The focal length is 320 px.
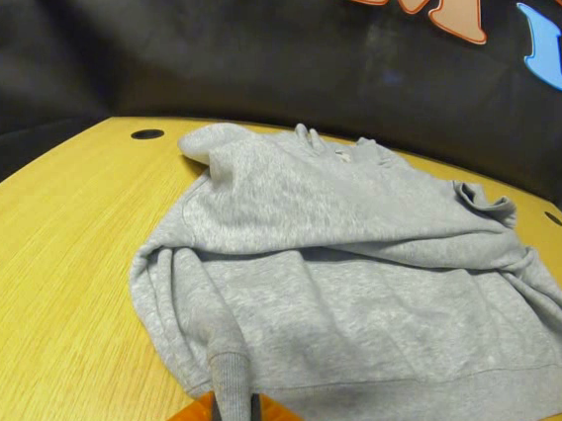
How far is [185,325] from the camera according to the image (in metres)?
0.155

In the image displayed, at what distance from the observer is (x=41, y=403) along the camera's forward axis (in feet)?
0.312

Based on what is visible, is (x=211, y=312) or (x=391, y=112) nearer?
(x=211, y=312)

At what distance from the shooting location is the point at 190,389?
123 mm

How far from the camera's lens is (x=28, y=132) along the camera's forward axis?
46.2cm

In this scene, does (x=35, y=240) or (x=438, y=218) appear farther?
(x=438, y=218)

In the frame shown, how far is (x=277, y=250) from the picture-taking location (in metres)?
0.222

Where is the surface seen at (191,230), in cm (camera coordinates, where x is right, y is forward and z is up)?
(-6.4, 22.0, -1.5)

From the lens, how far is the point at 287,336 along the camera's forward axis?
15.8 centimetres

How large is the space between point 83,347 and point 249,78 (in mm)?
514

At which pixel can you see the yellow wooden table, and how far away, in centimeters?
(3, 306), 14.2 centimeters

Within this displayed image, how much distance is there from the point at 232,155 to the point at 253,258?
103mm

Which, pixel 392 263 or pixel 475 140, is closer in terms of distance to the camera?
pixel 392 263

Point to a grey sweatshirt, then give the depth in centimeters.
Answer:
(359, 296), 20.4 centimeters

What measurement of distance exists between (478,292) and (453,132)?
1.438 ft

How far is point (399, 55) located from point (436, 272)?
44.5 centimetres

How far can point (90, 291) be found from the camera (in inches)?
6.77

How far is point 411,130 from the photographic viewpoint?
552 mm

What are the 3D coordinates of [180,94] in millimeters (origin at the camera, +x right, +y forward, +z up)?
(-172, 528, 251)
